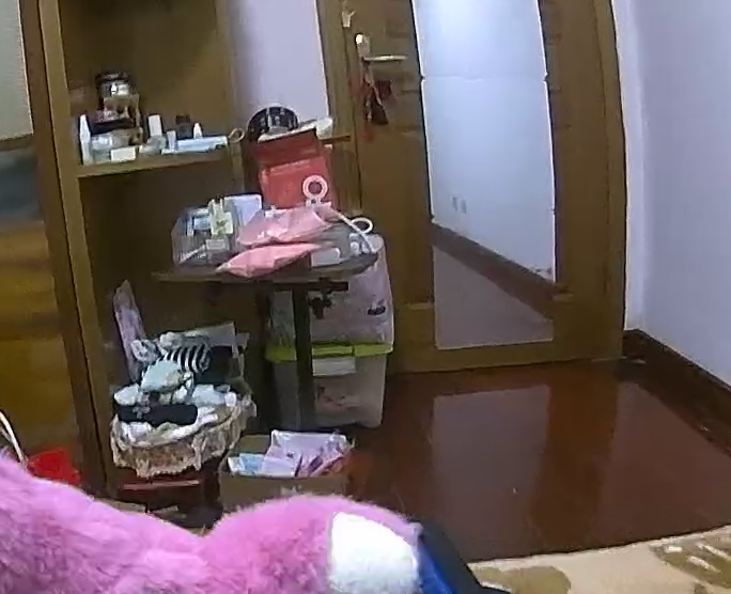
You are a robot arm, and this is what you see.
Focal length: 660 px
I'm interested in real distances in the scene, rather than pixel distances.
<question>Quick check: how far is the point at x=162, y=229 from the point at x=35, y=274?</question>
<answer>0.31 m.</answer>
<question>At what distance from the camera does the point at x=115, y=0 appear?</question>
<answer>1.32 m.</answer>
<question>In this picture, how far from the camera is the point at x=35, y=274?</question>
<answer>1.26 m.</answer>
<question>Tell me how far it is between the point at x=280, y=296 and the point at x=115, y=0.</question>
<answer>0.78 m.</answer>
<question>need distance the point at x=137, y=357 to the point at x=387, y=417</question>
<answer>0.71 m.</answer>
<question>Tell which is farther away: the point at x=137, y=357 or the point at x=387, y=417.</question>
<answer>The point at x=387, y=417.</answer>
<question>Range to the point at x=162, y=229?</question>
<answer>1.44 m.</answer>
